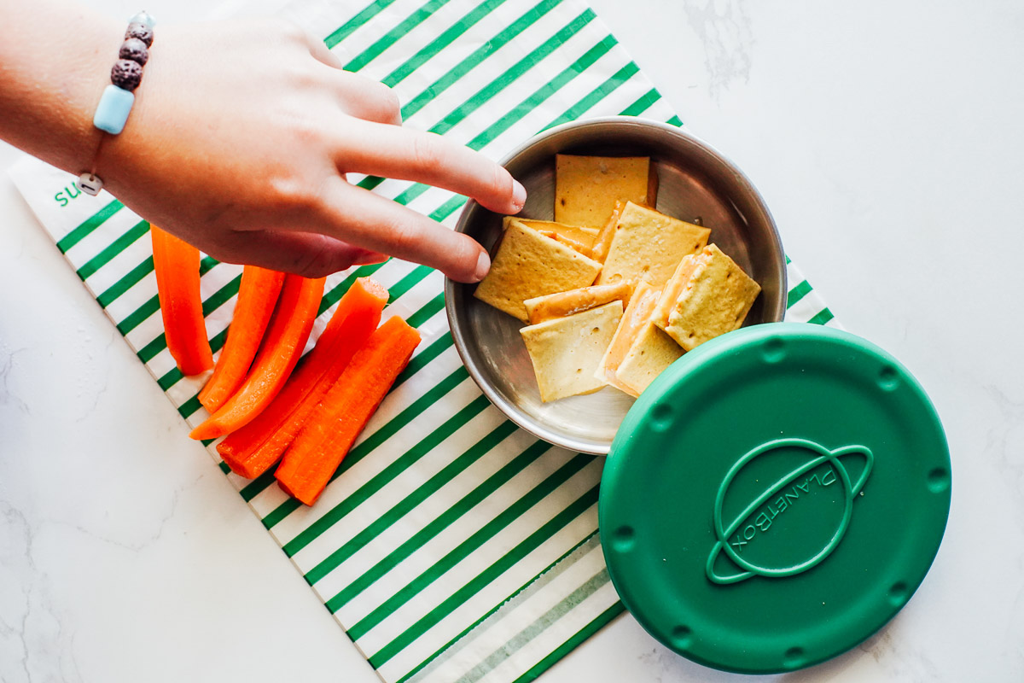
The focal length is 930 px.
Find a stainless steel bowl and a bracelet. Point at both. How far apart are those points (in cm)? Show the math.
Stainless steel bowl: pixel (677, 196), depth ≈ 33.6 cm
Bracelet: pixel (119, 91), depth ≈ 24.6 cm
Offset across the image ≈ 16.4 cm
Depth offset = 33.6 − 24.6 = 9.0 cm
Distance = √(offset across the image² + depth offset²) = √(16.4² + 9.0²) = 18.7 cm
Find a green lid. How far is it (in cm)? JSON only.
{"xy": [773, 498], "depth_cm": 30.0}
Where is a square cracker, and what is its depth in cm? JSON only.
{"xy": [532, 271], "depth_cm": 32.3}
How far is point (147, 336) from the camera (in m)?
0.338
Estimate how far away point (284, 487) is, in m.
0.336
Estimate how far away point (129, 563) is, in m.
0.341
